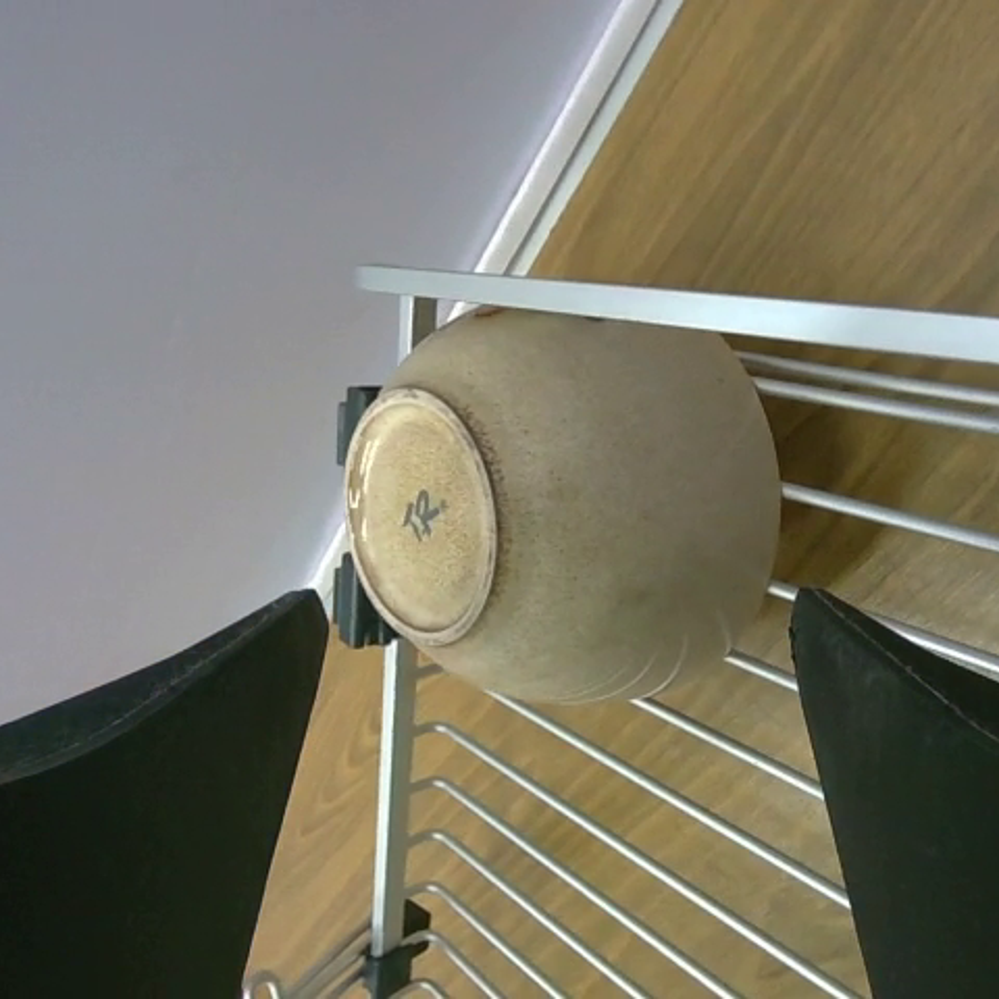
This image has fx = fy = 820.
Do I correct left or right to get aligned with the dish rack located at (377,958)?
left

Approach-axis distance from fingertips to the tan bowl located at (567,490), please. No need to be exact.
3 cm

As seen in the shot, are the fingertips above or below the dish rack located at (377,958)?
above

